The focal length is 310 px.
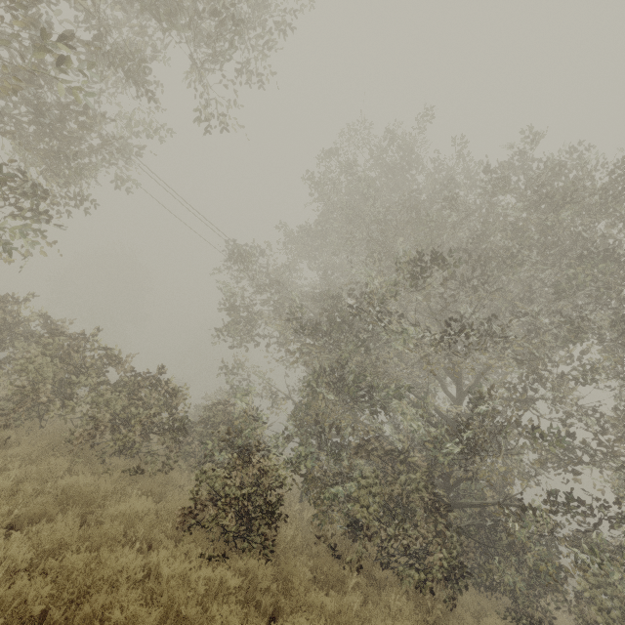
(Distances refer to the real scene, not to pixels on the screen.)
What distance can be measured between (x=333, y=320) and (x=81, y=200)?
7797mm

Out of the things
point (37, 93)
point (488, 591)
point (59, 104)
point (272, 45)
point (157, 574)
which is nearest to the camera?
point (157, 574)

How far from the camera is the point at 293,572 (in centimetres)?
588

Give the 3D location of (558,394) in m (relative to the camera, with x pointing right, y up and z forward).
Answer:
(6.19, -2.05, 7.87)

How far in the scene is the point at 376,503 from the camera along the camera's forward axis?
7535 mm

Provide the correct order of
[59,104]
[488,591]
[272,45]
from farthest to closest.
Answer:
1. [488,591]
2. [272,45]
3. [59,104]

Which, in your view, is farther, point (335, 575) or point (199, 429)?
point (199, 429)

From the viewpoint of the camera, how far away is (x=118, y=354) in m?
9.77

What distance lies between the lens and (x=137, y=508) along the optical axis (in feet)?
20.1

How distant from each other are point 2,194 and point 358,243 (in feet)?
33.7

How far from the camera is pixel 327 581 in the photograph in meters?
6.66

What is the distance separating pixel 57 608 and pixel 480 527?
10441mm

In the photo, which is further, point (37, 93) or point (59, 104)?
point (59, 104)

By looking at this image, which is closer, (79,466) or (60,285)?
(79,466)

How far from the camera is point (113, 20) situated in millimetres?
8953

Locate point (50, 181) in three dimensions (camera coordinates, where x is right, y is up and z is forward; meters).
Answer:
(-6.60, 3.31, 7.86)

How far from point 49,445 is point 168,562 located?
4.83 meters

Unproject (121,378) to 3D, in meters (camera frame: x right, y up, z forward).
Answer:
(-6.23, -2.15, 10.20)

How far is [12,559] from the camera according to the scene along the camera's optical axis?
4008 millimetres

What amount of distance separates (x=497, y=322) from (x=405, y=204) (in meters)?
5.77

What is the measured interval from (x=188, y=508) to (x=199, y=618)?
81.2 inches

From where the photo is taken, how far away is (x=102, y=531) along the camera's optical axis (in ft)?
16.0
